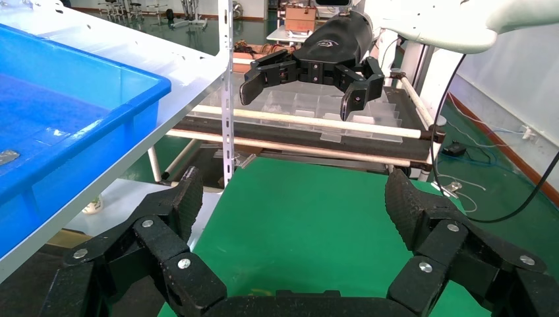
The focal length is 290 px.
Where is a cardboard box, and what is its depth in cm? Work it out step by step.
Location: (299, 16)
Edges: (286, 18), (315, 20)
Apparent size = √((315 − 286)² + (20 − 18)²) = 29 px
Physical size ≈ 31.8 cm
Distance from the camera = focal length × physical size / apparent size = 290 × 31.8 / 29 = 318.0 cm
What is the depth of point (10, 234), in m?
0.205
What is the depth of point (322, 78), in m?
0.327
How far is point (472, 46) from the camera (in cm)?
52.0
